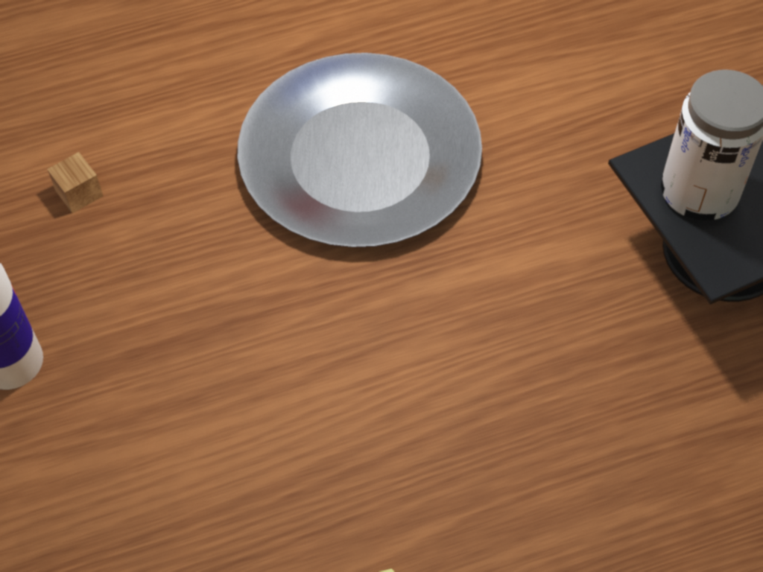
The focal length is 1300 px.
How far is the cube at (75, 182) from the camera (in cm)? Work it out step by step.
Actual span ≈ 5.0 cm
Opposite edges: (63, 160), (88, 204)
Apparent span = √((88 − 63)² + (204 − 160)²) = 51 px
Depth = focal length × actual span / apparent span = 1300 × 5.0 / 51 = 127.5 cm
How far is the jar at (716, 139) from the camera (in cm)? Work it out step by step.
Actual span ≈ 13.9 cm
Opposite edges: (694, 218), (737, 71)
Apparent span = √((737 − 694)² + (218 − 71)²) = 153 px
Depth = focal length × actual span / apparent span = 1300 × 13.9 / 153 = 118.1 cm
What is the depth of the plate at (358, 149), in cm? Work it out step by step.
Actual span ≈ 24.7 cm
Opposite edges: (238, 149), (481, 149)
Apparent span = 481 − 238 = 243 px
Depth = focal length × actual span / apparent span = 1300 × 24.7 / 243 = 132.1 cm
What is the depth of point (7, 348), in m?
1.147
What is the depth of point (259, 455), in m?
1.165
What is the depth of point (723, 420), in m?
1.179
